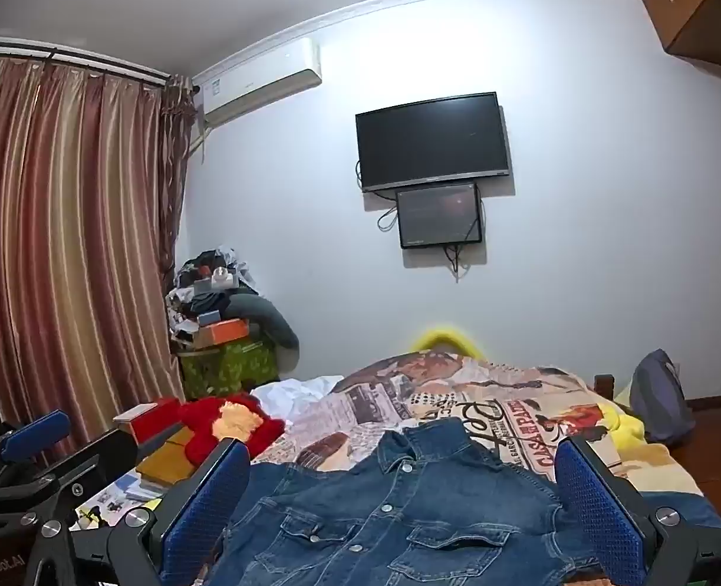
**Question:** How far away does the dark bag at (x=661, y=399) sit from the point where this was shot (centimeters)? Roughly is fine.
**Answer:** 116 centimeters.

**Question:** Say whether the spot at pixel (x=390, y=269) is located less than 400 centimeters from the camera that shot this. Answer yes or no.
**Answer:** Yes.

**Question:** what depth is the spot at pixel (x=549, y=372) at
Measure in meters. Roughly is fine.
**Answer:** 0.94 meters.

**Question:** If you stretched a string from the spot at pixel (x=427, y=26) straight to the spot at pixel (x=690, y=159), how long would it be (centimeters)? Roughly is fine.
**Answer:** 160 centimeters.

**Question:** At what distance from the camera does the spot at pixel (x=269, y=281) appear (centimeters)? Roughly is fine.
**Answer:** 216 centimeters.

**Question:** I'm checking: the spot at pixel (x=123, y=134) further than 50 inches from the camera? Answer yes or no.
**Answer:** Yes.

